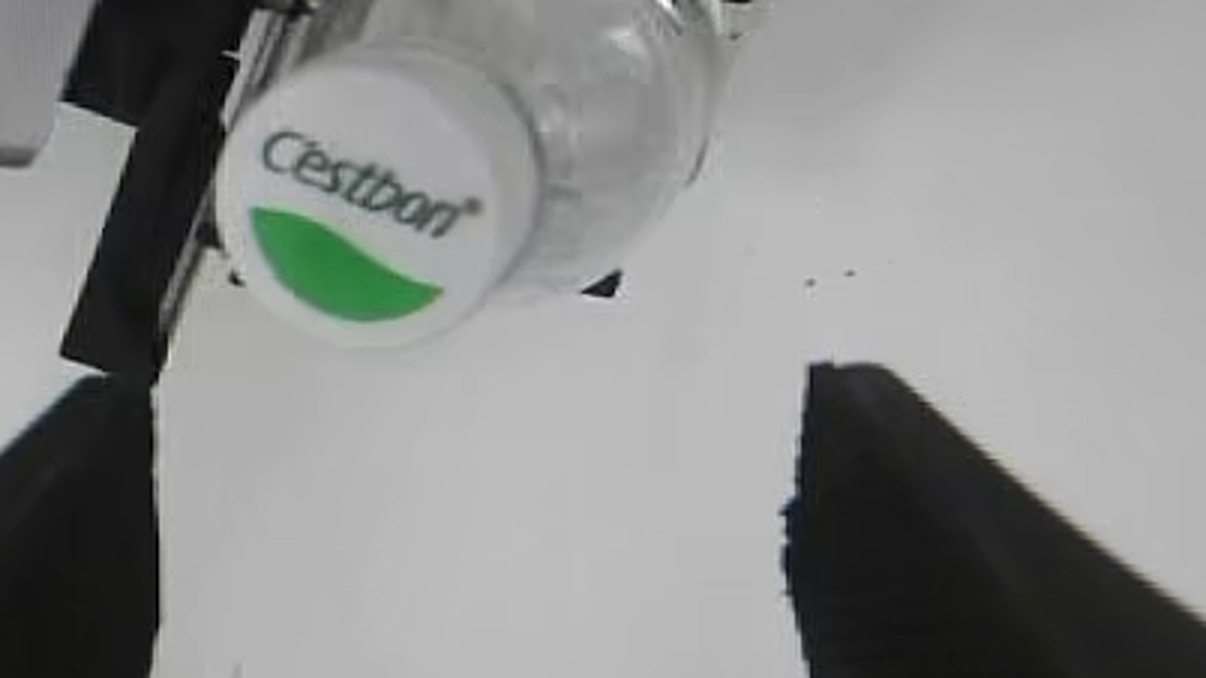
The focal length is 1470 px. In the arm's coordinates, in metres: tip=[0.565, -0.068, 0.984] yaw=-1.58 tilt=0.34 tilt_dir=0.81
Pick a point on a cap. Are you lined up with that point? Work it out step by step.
Cap: at (373, 196)
Where the gripper would land: (636, 214)
Gap right in the picture ≈ -0.019 m
Gap up in the picture ≈ 0.017 m
Picture right, in the arm's axes = (cos(yaw), sin(yaw)) = (cos(-1.58), sin(-1.58)) = (-0.009, -1.000)
Picture up, in the arm's axes = (-sin(yaw), cos(yaw)) = (1.000, -0.009)
Move = gap right × picture right + gap up × picture up = -0.019 × (-0.009, -1.000) + 0.017 × (1.000, -0.009) = (0.017, 0.019) m
New position = tip + move = (0.565, -0.068) + (0.017, 0.019) = (0.582, -0.049) m
Distance to move = √(0.017² + 0.019²) = 0.025 m
Lined up (within 0.02 m)? 0.025 ≥ 0.02, so no
